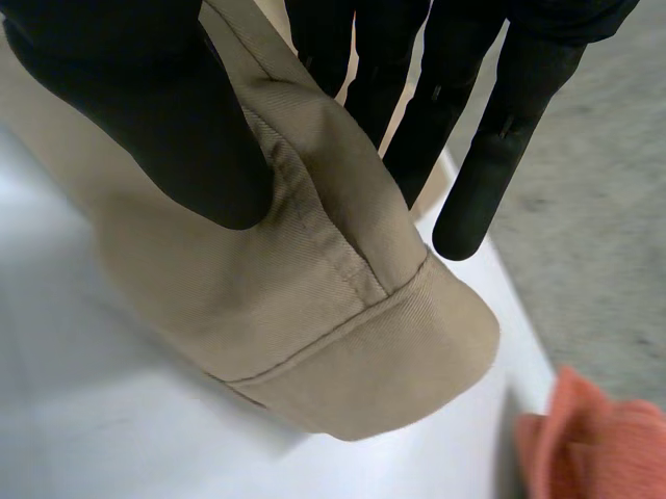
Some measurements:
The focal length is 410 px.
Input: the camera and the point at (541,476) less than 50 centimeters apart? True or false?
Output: True.
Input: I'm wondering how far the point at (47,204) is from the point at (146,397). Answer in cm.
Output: 7.9 centimeters.
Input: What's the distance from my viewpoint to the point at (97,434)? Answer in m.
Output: 0.130 meters.
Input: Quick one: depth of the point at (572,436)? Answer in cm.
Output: 29.2 centimeters.
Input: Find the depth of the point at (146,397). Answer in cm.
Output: 14.5 centimeters.
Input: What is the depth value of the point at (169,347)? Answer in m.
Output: 0.159 meters.
